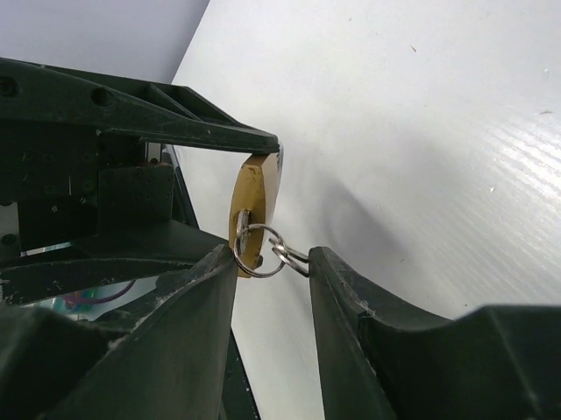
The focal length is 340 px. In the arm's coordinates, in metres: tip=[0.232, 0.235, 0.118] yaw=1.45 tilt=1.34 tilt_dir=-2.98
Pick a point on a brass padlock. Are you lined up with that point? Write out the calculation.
Brass padlock: at (256, 190)
Going straight down, the gripper lands at: (410, 278)
Gap right in the image ≈ 0.000 m
Gap up in the image ≈ 0.026 m
Image right, in the arm's axes = (cos(yaw), sin(yaw)) = (cos(1.45), sin(1.45)) = (0.121, 0.993)
Image up, in the arm's axes = (-sin(yaw), cos(yaw)) = (-0.993, 0.121)
Move = gap right · image right + gap up · image up = 0.000 · (0.121, 0.993) + 0.026 · (-0.993, 0.121) = (-0.026, 0.003) m
Goal = tip + move = (0.232, 0.235) + (-0.026, 0.003) = (0.206, 0.238) m
Length of the move = √((-0.026)² + 0.003²) = 0.026 m
Lined up (within 0.02 m)? 0.026 ≥ 0.02, so no
